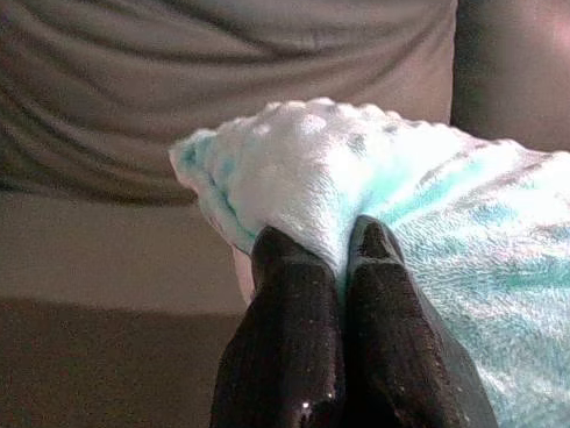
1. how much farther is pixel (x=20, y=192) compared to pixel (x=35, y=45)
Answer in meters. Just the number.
0.065
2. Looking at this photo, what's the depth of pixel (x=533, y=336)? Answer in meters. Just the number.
0.086
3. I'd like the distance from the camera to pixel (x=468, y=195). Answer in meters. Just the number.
0.128
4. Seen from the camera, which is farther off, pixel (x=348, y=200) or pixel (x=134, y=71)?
pixel (x=134, y=71)
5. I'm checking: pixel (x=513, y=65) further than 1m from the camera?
no
